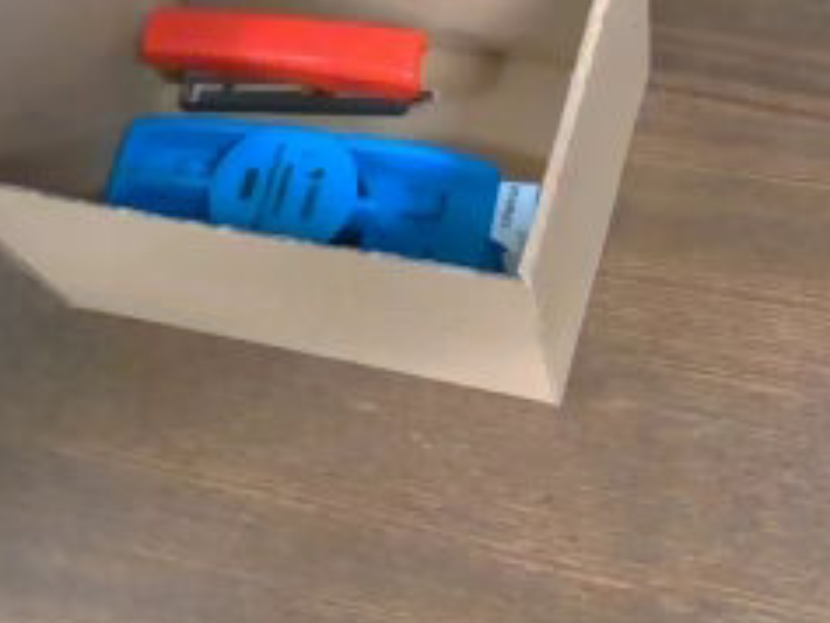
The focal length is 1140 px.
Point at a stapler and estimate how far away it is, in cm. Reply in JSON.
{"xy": [281, 61], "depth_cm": 40.2}
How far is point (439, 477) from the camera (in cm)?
39.2
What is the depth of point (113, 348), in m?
0.426
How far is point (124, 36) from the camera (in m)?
0.405
